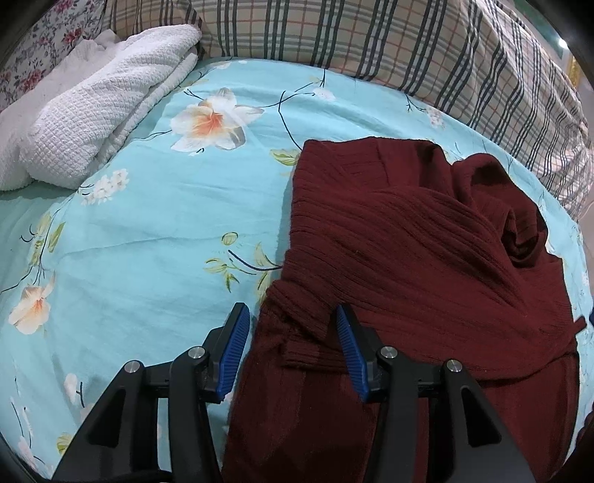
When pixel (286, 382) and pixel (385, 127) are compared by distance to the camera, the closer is pixel (286, 382).
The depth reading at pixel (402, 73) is 0.26 m.
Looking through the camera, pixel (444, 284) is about 0.13 m away.
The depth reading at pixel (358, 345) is 0.08 m.
